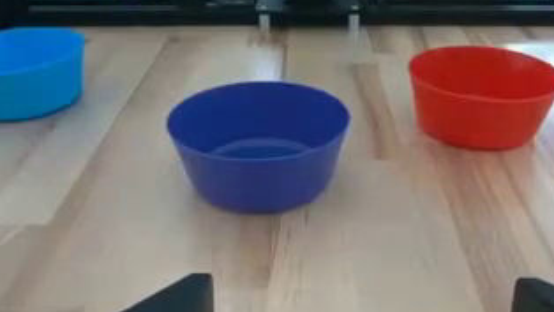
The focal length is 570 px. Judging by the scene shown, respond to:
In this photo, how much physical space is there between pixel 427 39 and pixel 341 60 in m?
0.125

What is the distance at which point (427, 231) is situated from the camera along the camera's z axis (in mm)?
346

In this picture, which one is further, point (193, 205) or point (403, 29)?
point (403, 29)

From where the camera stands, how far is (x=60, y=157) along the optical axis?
1.450 ft

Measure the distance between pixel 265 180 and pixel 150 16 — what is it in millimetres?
454

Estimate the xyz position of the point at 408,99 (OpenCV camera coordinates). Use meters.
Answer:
(0.120, -0.051, 0.516)

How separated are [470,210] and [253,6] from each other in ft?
1.499

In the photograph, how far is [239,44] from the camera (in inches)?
25.95

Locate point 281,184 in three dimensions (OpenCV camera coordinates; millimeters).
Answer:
(3, 18, 348)

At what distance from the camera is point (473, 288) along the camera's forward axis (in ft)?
0.985

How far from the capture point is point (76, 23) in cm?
74.3

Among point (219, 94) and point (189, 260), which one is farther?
point (219, 94)

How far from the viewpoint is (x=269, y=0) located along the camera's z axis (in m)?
0.723

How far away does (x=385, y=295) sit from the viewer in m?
0.298

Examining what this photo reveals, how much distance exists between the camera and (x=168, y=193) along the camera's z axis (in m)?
0.395

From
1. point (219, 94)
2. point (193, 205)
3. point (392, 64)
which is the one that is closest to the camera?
point (193, 205)

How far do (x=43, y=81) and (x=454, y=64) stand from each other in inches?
13.49

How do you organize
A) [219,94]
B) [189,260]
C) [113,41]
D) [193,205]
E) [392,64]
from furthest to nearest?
[113,41]
[392,64]
[219,94]
[193,205]
[189,260]

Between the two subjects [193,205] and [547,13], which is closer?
[193,205]

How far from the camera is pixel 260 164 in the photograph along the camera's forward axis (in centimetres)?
33.6

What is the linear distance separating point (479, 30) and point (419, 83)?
0.314m

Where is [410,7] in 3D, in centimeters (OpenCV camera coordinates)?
(17.0, -18.7, 72.9)

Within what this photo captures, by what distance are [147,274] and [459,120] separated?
0.247m
